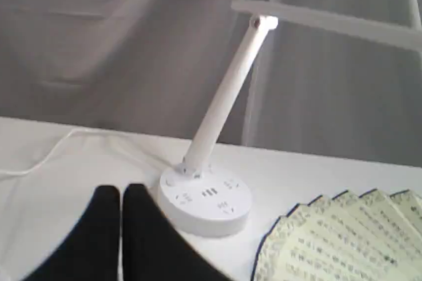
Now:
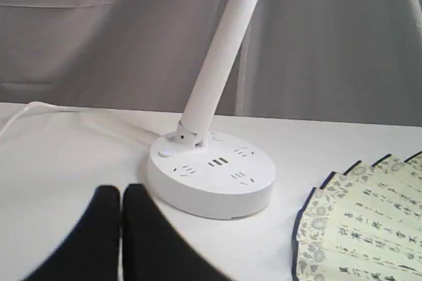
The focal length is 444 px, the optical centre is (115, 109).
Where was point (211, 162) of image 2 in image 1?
[204, 192]
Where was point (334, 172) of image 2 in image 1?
[299, 204]
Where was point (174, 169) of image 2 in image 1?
[176, 197]
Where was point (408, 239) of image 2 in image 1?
[340, 262]
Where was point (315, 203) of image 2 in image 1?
[278, 229]
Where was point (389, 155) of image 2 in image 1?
[347, 190]
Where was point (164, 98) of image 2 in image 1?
[181, 102]
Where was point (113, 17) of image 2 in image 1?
[140, 27]
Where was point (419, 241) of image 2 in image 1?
[348, 264]
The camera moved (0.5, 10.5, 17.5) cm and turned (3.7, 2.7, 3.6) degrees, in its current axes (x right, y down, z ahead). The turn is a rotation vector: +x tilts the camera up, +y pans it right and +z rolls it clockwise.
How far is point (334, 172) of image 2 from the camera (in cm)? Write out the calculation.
In image 1: (299, 204)
Lens distortion: small
Without the rotation = (299, 204) rotated by (-3.7, -2.7, -3.6) degrees = (284, 221)
Parallax in x = 284 − 334 = -50 px
Pixels from centre = 284 − 115 = 169 px
Depth = (focal length × move right − pixels from centre × move ahead) ÷ parallax = (444 × 0.5 − 169 × 17.5) ÷ (-50) = (222 − 2957.5) ÷ (-50) = -2735.5 ÷ (-50) = 54.7 cm
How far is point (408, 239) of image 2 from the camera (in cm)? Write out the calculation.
In image 1: (340, 262)
Lens distortion: small
Without the rotation = (340, 262) rotated by (-3.7, -2.7, -3.6) degrees = (329, 277)
Parallax in x = 329 − 408 = -79 px
Pixels from centre = 329 − 115 = 214 px
Depth = (focal length × move right − pixels from centre × move ahead) ÷ parallax = (444 × 0.5 − 214 × 17.5) ÷ (-79) = (222 − 3745) ÷ (-79) = -3523 ÷ (-79) = 44.6 cm
